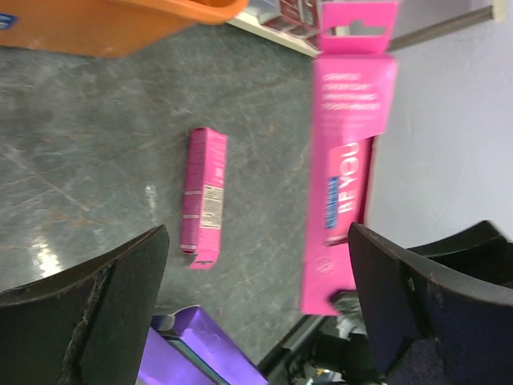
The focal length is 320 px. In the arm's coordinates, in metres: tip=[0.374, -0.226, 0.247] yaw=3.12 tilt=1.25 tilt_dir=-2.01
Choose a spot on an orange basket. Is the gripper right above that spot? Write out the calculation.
Orange basket: pixel (107, 28)
Where the gripper would land: (69, 240)
Error right in the image ≈ -0.025 m (as if seen from straight overhead; perspective puts the point's pixel right of the landing spot)
Error up in the image ≈ 0.158 m
Image right, in the arm's axes = (cos(yaw), sin(yaw)) = (cos(3.12), sin(3.12)) = (-1.000, 0.022)
Image up, in the arm's axes = (-sin(yaw), cos(yaw)) = (-0.022, -1.000)
Move = error right × image right + error up × image up = -0.025 × (-1.000, 0.022) + 0.158 × (-0.022, -1.000) = (0.022, -0.159) m
New position = tip + move = (0.374, -0.226) + (0.022, -0.159) = (0.396, -0.385) m
Length of the move = √(0.022² + (-0.159)²) = 0.161 m
Lined up (within 0.02 m)? 0.161 ≥ 0.02, so no
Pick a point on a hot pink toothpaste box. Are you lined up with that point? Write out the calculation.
Hot pink toothpaste box: pixel (355, 72)
Where the gripper would land: (69, 240)
Error right in the image ≈ 0.016 m
Error up in the image ≈ 0.073 m
Image right, in the arm's axes = (cos(yaw), sin(yaw)) = (cos(3.12), sin(3.12)) = (-1.000, 0.022)
Image up, in the arm's axes = (-sin(yaw), cos(yaw)) = (-0.022, -1.000)
Move = error right × image right + error up × image up = 0.016 × (-1.000, 0.022) + 0.073 × (-0.022, -1.000) = (-0.018, -0.073) m
New position = tip + move = (0.374, -0.226) + (-0.018, -0.073) = (0.356, -0.299) m
Length of the move = √((-0.018)² + (-0.073)²) = 0.075 m
Lined up (within 0.02 m)? 0.075 ≥ 0.02, so no
